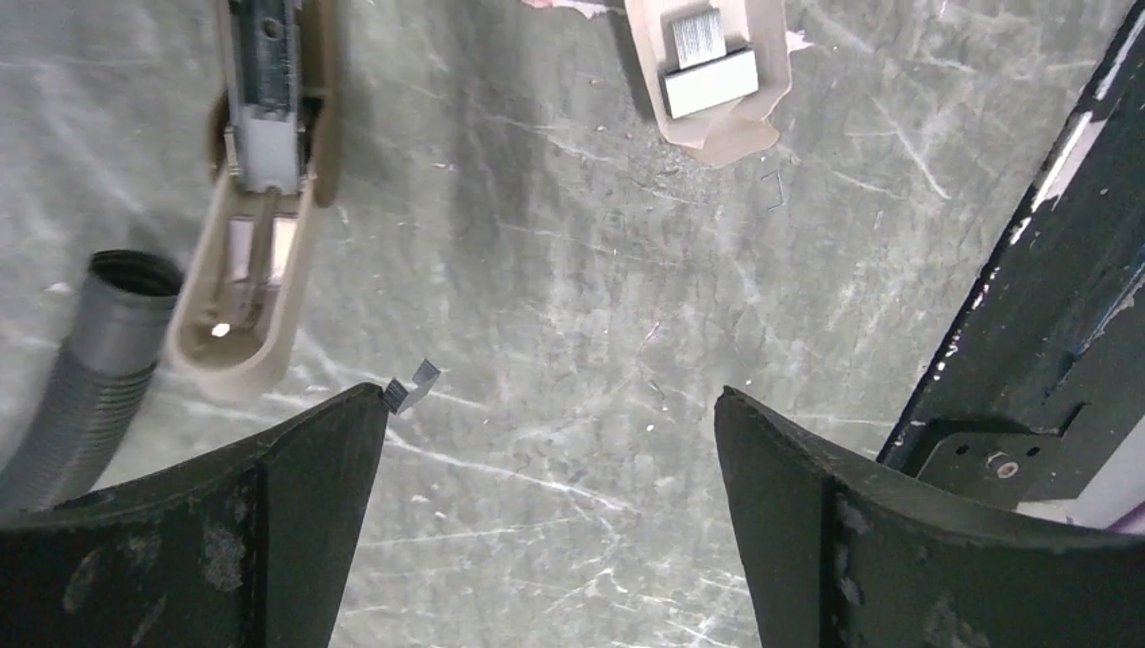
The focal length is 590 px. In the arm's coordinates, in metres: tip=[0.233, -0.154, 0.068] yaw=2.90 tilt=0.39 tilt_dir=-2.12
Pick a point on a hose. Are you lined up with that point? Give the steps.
Hose: pixel (132, 282)
Where the gripper would land: (532, 288)
Offset right in the picture: about -0.116 m
Offset up in the picture: about 0.018 m
Picture right, in the arm's axes = (cos(yaw), sin(yaw)) = (cos(2.90), sin(2.90)) = (-0.971, 0.239)
Picture up, in the arm's axes = (-sin(yaw), cos(yaw)) = (-0.239, -0.971)
Move = offset right * picture right + offset up * picture up = -0.116 * (-0.971, 0.239) + 0.018 * (-0.239, -0.971) = (0.108, -0.045) m
Target = tip + move = (0.233, -0.154) + (0.108, -0.045) = (0.341, -0.199) m
Distance to move = sqrt(0.108^2 + (-0.045)^2) = 0.117 m
Lined up (within 0.02 m)? 0.117 >= 0.02, so no
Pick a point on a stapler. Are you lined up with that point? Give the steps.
Stapler: pixel (272, 122)
Where the gripper would land: (532, 288)
Offset right in the picture: about -0.066 m
Offset up in the picture: about 0.061 m
Picture right, in the arm's axes = (cos(yaw), sin(yaw)) = (cos(2.90), sin(2.90)) = (-0.971, 0.239)
Picture up, in the arm's axes = (-sin(yaw), cos(yaw)) = (-0.239, -0.971)
Move = offset right * picture right + offset up * picture up = -0.066 * (-0.971, 0.239) + 0.061 * (-0.239, -0.971) = (0.050, -0.075) m
Target = tip + move = (0.233, -0.154) + (0.050, -0.075) = (0.283, -0.229) m
Distance to move = sqrt(0.050^2 + (-0.075)^2) = 0.090 m
Lined up (within 0.02 m)? 0.090 >= 0.02, so no
